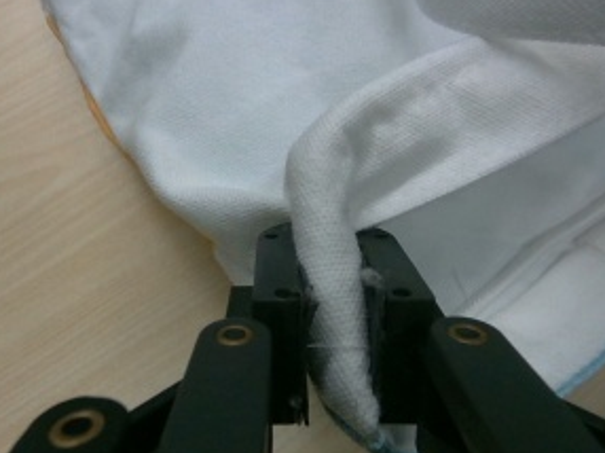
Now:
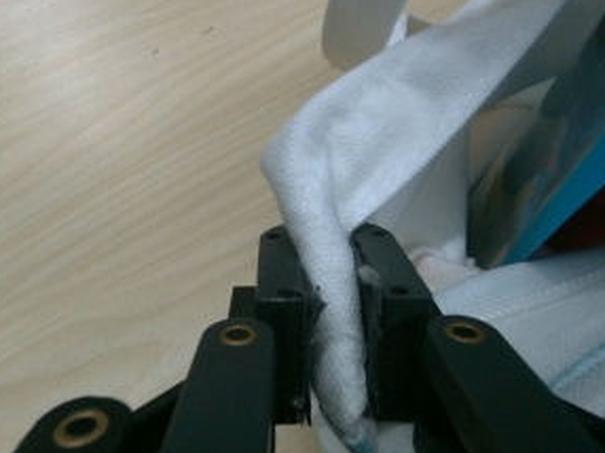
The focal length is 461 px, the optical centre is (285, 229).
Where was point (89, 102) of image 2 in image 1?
out of view
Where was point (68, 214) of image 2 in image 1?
out of view
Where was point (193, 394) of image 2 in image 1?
on the gripper
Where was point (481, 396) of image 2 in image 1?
on the gripper
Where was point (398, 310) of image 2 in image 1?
on the gripper
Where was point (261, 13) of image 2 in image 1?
out of view
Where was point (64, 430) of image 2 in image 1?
on the gripper
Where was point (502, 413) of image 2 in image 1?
on the gripper
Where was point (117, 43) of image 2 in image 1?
out of view
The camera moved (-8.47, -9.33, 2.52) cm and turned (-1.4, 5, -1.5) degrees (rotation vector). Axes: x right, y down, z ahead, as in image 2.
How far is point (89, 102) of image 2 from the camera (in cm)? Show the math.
In image 1: out of view, so can't triangulate
Depth by eye: about 24.8 cm
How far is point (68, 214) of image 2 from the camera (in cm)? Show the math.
In image 1: out of view, so can't triangulate
Depth by eye: about 21.1 cm
